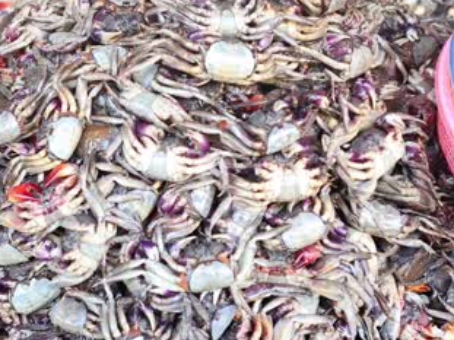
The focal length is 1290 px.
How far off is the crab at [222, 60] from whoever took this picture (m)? about 0.842m
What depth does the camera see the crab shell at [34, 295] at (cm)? about 83.2cm
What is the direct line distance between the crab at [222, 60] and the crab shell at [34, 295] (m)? about 0.196m
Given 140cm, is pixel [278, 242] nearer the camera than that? yep
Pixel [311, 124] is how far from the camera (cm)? about 85.9cm
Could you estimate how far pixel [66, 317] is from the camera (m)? about 0.830m
